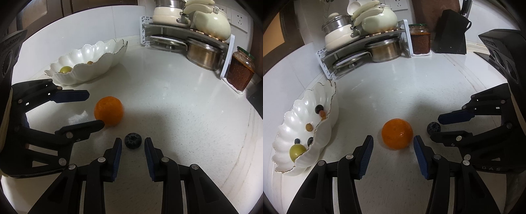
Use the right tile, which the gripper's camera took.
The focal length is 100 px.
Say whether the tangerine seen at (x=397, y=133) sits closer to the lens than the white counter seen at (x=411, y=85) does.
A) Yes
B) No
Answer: A
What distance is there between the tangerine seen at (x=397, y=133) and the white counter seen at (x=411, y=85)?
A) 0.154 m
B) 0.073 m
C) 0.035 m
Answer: A
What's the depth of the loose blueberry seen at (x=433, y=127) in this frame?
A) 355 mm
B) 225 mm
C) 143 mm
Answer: C
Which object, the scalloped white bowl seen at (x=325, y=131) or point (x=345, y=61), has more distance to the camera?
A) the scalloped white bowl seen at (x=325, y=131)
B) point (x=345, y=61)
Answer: B
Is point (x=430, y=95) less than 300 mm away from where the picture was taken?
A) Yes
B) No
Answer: A
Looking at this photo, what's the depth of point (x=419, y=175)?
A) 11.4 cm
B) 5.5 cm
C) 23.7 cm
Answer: A
